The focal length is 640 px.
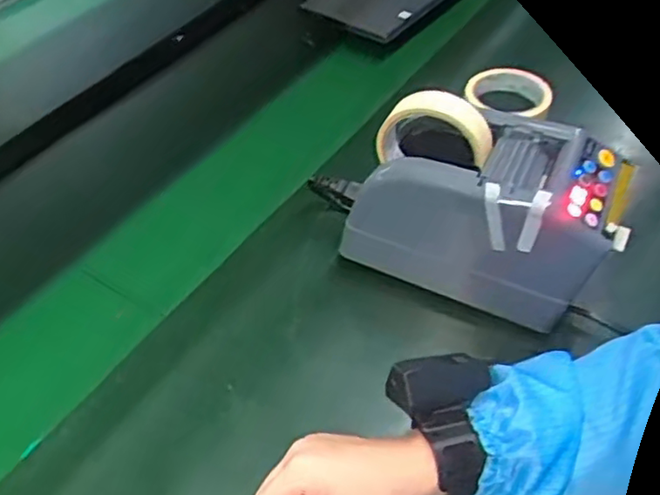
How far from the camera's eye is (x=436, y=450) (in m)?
0.422

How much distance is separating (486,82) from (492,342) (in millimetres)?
334

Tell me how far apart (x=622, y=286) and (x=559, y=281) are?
0.486 feet

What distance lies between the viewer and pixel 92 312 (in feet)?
1.893

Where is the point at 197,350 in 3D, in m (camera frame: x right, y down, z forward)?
(-0.112, 0.088, 0.540)

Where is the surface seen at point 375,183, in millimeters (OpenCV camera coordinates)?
(37, -53, 524)

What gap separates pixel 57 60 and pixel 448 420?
965 millimetres

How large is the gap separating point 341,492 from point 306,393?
0.134m

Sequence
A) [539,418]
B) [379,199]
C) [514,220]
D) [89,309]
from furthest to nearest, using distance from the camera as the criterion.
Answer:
[89,309] → [379,199] → [514,220] → [539,418]

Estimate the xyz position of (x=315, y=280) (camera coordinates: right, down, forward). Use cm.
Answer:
(-1.4, 3.0, 59.0)

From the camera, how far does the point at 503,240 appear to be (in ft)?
1.571

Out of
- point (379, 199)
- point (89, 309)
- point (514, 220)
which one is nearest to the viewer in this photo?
point (514, 220)

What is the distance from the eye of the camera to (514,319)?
1.766 feet

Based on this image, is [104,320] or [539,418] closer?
[539,418]

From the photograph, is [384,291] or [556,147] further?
[384,291]

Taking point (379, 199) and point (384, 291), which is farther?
point (384, 291)

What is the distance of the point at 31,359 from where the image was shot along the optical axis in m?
0.563

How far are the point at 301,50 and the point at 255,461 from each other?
58.9 cm

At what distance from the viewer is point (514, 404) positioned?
1.394 ft

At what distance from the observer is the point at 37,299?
1.874 feet

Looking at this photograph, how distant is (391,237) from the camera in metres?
0.548

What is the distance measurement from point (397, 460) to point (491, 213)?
0.187 metres

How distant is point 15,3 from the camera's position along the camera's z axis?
1047 millimetres
